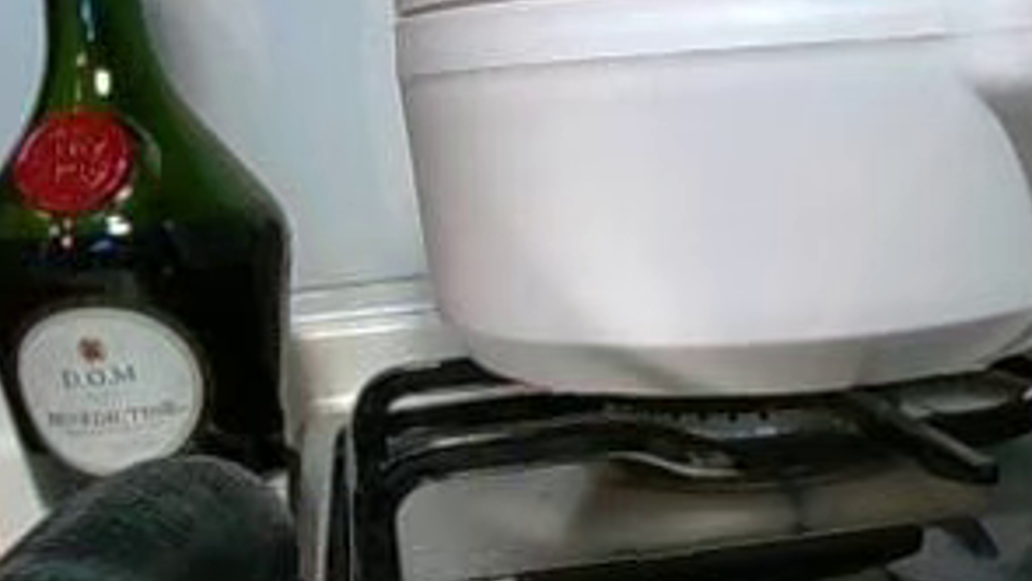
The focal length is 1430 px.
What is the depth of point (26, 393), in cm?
43.5
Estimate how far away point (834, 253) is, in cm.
31.5
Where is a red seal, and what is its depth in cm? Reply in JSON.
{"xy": [71, 162], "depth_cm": 42.6}
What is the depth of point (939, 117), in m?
0.312
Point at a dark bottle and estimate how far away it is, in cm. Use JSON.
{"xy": [127, 243], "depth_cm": 42.4}
